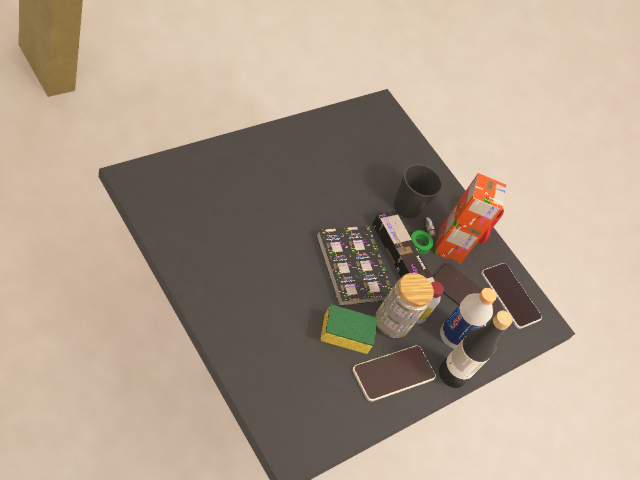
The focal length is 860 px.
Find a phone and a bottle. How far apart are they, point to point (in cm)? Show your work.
Phone: at (393, 373), depth: about 166.9 cm
Bottle: at (473, 351), depth: about 159.3 cm
Offset in the image plane: about 15.1 cm
Depth offset = 166.9 - 159.3 = 7.6 cm
Total distance = sqrt(offset in the image plane^2 + depth offset^2) = sqrt(15.1^2 + 7.6^2) = 16.9 cm
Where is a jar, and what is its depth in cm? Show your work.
Location: (404, 305)
Edge pixels: (388, 294), (419, 315)
Size in pixels = sqrt((419 - 388)^2 + (315 - 294)^2) = 37 px
True size: about 7.2 cm
Distance = focal length * true size / size in pixels = 860 * 7.2 / 37 = 167.4 cm
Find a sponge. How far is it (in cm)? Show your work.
Location: (349, 329)
Edge pixels: (324, 322), (374, 336)
Size in pixels = sqrt((374 - 324)^2 + (336 - 322)^2) = 52 px
True size: about 10.2 cm
Distance = focal length * true size / size in pixels = 860 * 10.2 / 52 = 168.7 cm
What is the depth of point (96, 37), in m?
2.859
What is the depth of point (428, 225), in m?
1.898
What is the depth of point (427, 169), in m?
1.885
